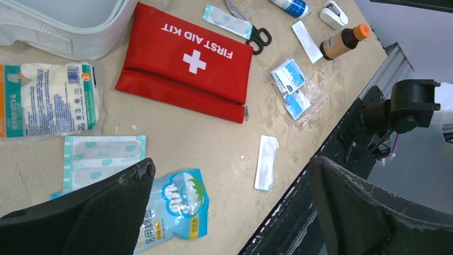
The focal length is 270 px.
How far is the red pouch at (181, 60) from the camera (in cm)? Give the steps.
Real size ~ 18.1 cm
Edge pixels: (129, 46), (247, 78)
Apparent size = sqrt((247 - 129)**2 + (78 - 46)**2) = 122 px
Depth = focal length * real size / apparent size = 270 * 18.1 / 122 = 40.1 cm
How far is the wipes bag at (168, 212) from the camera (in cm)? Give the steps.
Real size ~ 7.2 cm
Edge pixels: (160, 179), (174, 235)
Apparent size = sqrt((174 - 160)**2 + (235 - 179)**2) = 58 px
Depth = focal length * real size / apparent size = 270 * 7.2 / 58 = 33.5 cm
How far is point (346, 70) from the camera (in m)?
0.607
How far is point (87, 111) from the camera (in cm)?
31.3
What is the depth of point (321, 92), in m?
0.544
